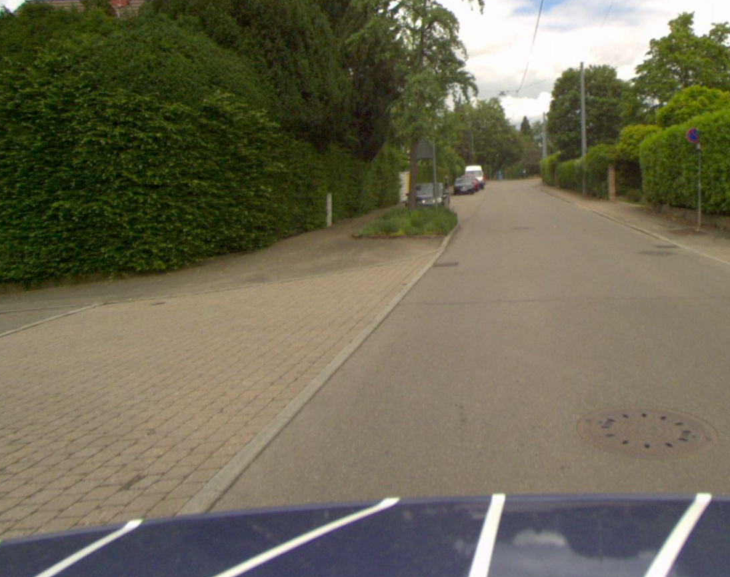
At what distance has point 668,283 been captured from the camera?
861 cm

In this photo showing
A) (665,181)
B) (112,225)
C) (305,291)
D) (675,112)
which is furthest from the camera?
(675,112)

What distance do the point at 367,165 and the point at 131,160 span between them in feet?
45.1

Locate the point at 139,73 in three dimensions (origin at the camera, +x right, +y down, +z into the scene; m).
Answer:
(-4.52, -4.50, 13.41)

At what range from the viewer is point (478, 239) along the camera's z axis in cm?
1719

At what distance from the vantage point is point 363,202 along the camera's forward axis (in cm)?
2541

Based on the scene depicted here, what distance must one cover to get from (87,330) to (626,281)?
8049 mm

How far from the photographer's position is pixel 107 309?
12004 mm

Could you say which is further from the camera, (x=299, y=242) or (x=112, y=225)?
(x=299, y=242)

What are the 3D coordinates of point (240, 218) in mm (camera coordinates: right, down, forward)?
(-2746, -1720, 15306)

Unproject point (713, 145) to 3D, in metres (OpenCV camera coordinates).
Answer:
(9.15, -3.64, 14.09)

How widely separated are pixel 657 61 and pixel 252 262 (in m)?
28.9

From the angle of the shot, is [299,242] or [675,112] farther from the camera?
[675,112]

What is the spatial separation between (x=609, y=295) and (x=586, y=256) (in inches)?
155

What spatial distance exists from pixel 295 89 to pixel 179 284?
20.4ft

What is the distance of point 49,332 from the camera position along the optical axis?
1039cm

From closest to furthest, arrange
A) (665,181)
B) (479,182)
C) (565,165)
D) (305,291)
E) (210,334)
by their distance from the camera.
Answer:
(210,334)
(305,291)
(665,181)
(565,165)
(479,182)

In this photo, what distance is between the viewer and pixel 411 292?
9.86 metres

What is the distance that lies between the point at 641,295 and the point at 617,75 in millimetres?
51587

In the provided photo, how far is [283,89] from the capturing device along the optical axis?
16369 mm

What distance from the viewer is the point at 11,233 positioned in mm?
13901

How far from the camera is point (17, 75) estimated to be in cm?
1330
